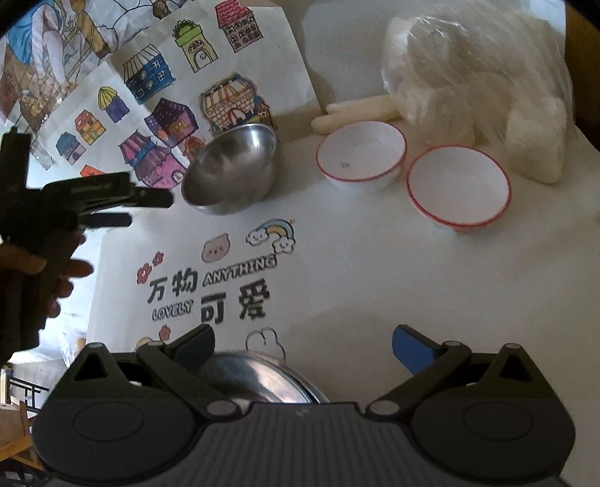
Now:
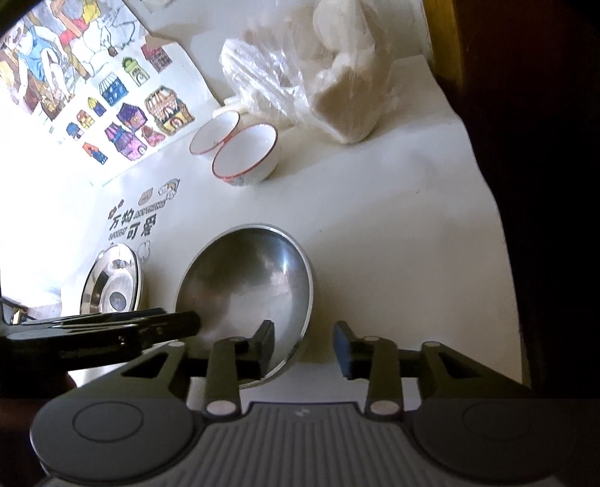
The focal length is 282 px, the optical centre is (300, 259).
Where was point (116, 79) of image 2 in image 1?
[157, 58]
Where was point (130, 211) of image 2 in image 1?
[188, 272]
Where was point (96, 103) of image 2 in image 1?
[113, 98]
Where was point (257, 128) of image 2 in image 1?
[453, 150]
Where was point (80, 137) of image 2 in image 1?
[78, 157]
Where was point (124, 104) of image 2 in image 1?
[162, 100]
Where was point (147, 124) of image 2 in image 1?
[196, 134]
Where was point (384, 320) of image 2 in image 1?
out of view
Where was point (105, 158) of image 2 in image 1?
hidden
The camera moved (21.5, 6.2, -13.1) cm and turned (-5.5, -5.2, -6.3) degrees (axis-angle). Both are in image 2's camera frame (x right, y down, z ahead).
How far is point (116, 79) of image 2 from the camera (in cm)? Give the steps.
Match in image 1: (157, 58)
Lens distortion: too large to triangulate
Depth by eye ≈ 33.9 cm
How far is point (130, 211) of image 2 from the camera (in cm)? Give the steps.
Match in image 1: (188, 272)
Lens distortion: too large to triangulate
Depth by eye ≈ 44.6 cm
